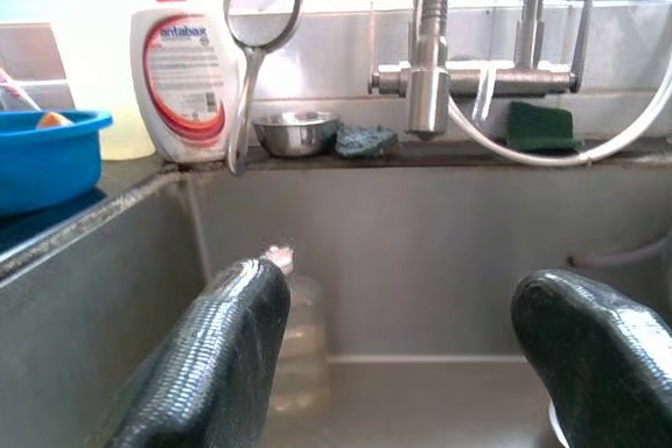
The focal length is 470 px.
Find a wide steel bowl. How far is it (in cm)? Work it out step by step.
Position in the image: (289, 134)
Edges: (258, 136), (337, 132)
Span in pixels = √((337 - 258)² + (136 - 132)²) = 79 px
Physical span ≈ 7.3 cm
Depth = focal length · physical span / span in pixels = 470 · 7.3 / 79 = 43.4 cm
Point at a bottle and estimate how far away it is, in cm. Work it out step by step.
Position in the image: (182, 53)
Edges: (132, 70), (238, 70)
Span in pixels = 238 - 132 = 106 px
Physical span ≈ 9.1 cm
Depth = focal length · physical span / span in pixels = 470 · 9.1 / 106 = 40.3 cm
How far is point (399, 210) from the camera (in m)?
0.452
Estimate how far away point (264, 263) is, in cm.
9.6
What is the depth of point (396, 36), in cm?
44.4
